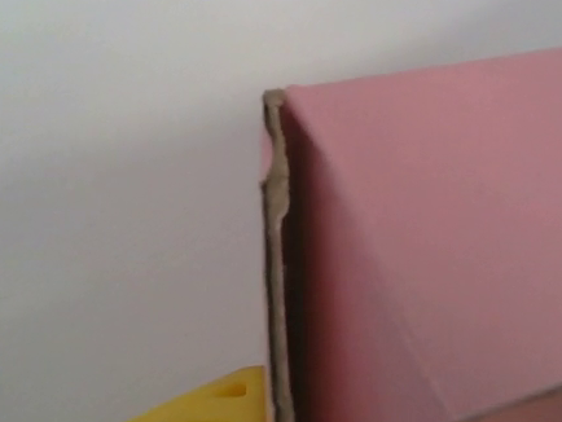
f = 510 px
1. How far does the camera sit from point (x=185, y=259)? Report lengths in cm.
14.3 cm
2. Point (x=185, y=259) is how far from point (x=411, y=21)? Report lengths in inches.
5.4 in
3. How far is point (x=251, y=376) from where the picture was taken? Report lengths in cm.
8.5 cm
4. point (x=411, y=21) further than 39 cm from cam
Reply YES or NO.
NO
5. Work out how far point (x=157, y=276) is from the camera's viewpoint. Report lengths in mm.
139 mm
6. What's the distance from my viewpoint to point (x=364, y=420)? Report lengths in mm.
71 mm
